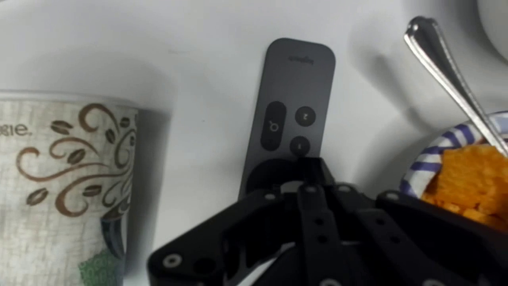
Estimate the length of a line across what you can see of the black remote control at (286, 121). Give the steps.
Real size ≈ 4.6 cm
Endpoints: (254, 115), (323, 129)
Size in the image = sqrt((323 - 254)^2 + (129 - 115)^2) = 70 px
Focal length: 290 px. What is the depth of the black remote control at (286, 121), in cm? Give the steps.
Distance = focal length * real size / size in the image = 290 * 4.6 / 70 = 19.1 cm
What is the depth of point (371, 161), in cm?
19.2
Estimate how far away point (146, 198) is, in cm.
19.1
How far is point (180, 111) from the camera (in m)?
0.20
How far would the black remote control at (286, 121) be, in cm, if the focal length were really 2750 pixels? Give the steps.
Distance = focal length * real size / size in the image = 2750 * 4.6 / 70 = 180.7 cm
